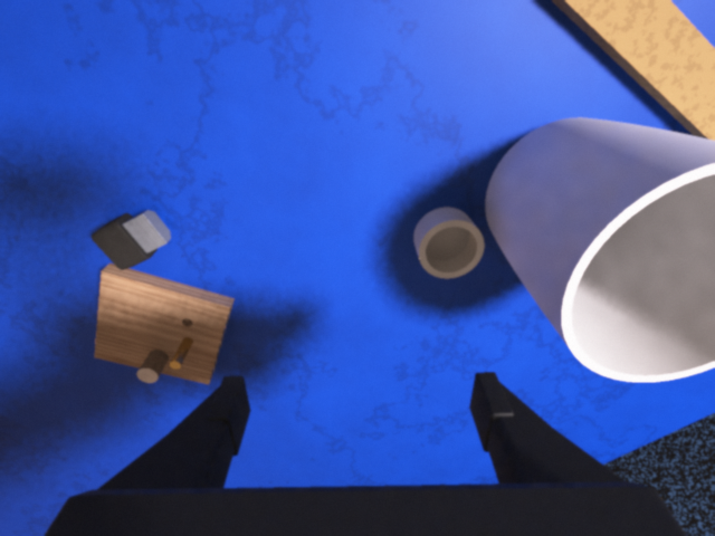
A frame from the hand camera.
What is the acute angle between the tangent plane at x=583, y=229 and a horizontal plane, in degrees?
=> ~90 deg
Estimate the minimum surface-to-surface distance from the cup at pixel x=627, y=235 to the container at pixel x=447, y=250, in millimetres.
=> ~7mm
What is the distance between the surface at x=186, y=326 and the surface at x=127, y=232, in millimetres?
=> ~68mm
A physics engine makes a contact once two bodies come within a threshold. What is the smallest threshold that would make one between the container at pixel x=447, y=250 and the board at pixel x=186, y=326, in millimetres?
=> ~119mm
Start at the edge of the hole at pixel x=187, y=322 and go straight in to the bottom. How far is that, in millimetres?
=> ~4mm
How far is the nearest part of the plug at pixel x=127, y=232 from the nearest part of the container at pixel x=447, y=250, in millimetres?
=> ~139mm
